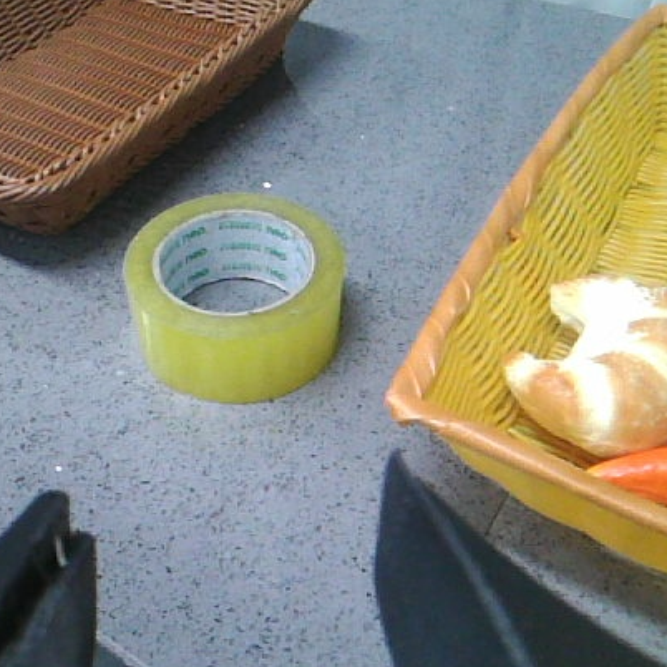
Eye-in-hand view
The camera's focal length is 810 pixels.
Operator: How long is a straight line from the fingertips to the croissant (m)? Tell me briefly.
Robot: About 0.270 meters.
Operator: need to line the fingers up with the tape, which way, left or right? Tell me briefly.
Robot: Pretty sure it's right.
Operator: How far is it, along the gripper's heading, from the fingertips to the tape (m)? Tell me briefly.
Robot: Something like 0.254 meters.
